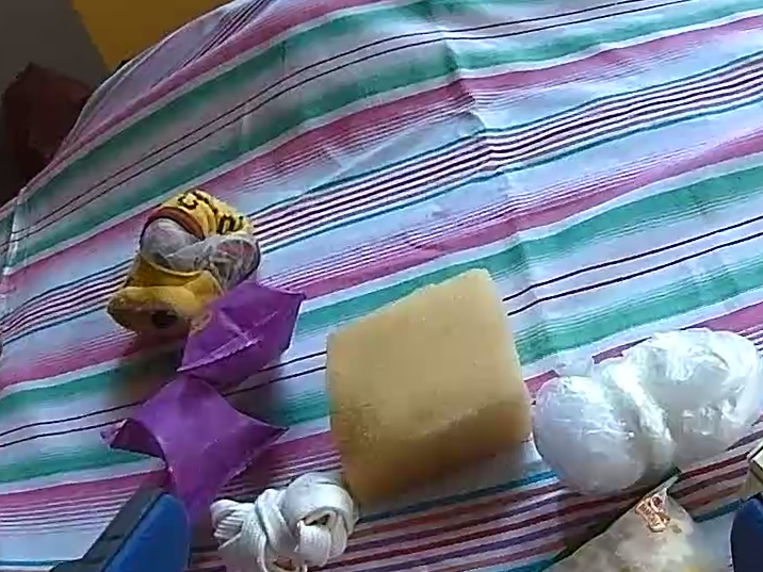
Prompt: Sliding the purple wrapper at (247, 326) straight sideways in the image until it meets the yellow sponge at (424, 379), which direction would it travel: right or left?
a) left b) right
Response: b

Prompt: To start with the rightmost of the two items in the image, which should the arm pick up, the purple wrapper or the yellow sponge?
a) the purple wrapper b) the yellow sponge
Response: b

